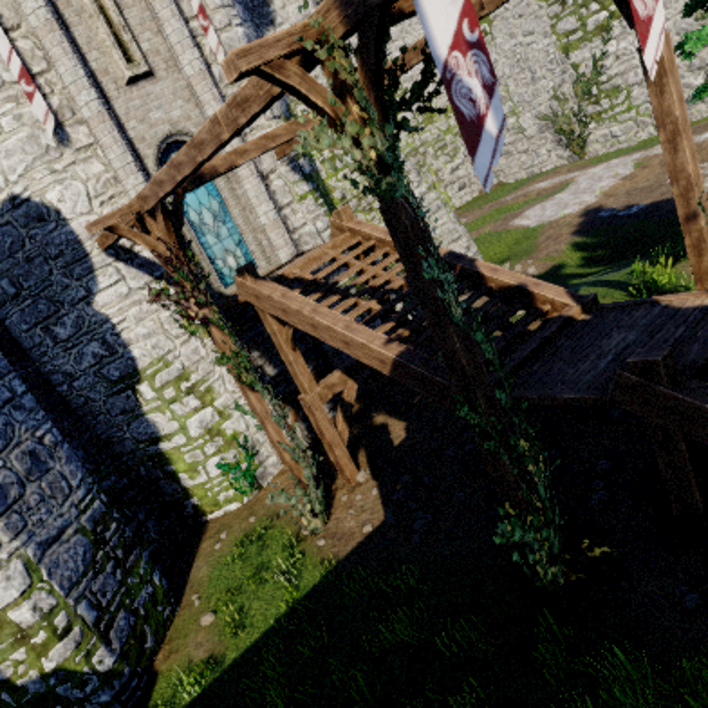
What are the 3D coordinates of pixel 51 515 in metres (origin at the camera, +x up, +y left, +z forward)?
(-3.01, 5.64, 9.87)

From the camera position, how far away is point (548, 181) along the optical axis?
31.9m

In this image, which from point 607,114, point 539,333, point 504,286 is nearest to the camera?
point 539,333

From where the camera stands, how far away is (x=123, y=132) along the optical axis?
14.4m

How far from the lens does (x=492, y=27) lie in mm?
35438

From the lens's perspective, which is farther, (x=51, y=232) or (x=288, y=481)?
(x=288, y=481)

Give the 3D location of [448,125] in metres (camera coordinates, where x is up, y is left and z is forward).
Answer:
(13.08, -5.29, 37.53)

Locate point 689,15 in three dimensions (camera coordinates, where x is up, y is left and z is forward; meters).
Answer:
(5.79, -5.77, 11.97)

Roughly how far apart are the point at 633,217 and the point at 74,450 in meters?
19.9

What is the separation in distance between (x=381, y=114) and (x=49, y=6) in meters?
11.0

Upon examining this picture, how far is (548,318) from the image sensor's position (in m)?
11.3

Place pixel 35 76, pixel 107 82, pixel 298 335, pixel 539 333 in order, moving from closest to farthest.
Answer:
pixel 539 333 < pixel 35 76 < pixel 107 82 < pixel 298 335

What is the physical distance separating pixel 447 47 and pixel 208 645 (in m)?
10.3

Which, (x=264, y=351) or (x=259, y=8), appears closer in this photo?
(x=264, y=351)

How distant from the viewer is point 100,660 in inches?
373

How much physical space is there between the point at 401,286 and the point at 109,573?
8.39m

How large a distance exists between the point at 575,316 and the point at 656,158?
19.8m

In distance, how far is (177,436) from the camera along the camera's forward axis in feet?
49.1

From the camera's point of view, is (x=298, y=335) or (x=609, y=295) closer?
(x=609, y=295)

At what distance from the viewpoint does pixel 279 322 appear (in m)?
12.9

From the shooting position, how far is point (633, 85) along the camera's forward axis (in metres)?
32.1

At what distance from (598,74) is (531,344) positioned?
27614mm

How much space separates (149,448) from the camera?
15150mm
